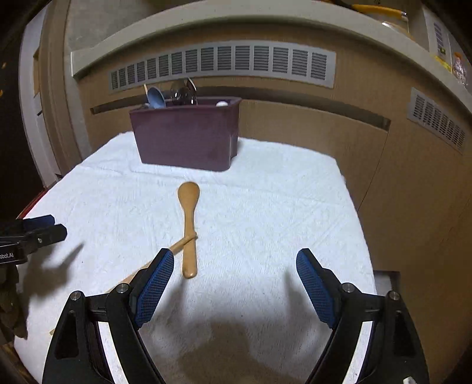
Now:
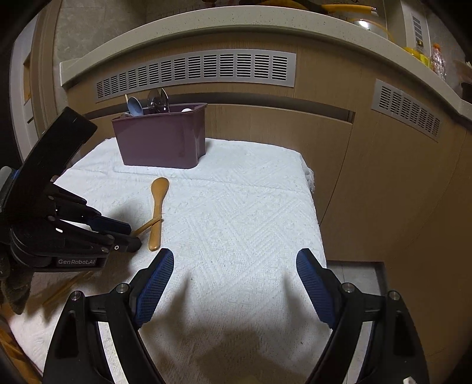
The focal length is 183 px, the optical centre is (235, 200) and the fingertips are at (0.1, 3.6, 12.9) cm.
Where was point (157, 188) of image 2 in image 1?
[187, 196]
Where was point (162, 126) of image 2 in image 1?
[189, 121]
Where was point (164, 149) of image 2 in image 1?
[191, 148]
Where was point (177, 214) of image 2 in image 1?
[215, 229]
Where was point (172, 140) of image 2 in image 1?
[202, 138]
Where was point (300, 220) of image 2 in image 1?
[350, 240]
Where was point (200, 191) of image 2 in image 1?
[238, 201]
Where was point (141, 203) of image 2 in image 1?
[167, 213]
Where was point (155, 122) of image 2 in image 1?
[181, 116]
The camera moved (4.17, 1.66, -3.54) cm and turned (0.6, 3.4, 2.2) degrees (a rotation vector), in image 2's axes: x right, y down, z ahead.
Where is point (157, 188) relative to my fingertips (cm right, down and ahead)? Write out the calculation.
In image 1: (187, 196)
Lens distortion: too large to triangulate
Depth by eye ~ 25.6 cm
Right of the camera ~ -11.6 cm
Down from the camera ~ -1.7 cm
From the fingertips = (right, down, depth) - fingertips = (-11.6, -1.7, 25.6) - (0.1, 3.6, 12.9) = (-11.7, -5.3, 12.7) cm
Would closing now pinch that exact spot? no
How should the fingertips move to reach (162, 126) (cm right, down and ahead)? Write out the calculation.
In image 1: (189, 121)
Lens distortion: too large to triangulate
Depth by eye ~ 27.2 cm
Right of the camera ~ -12.2 cm
Down from the camera ~ -12.4 cm
From the fingertips = (right, down, depth) - fingertips = (-12.2, -12.4, 27.2) - (0.1, 3.6, 12.9) = (-12.3, -16.0, 14.3) cm
Would closing now pinch that exact spot? no
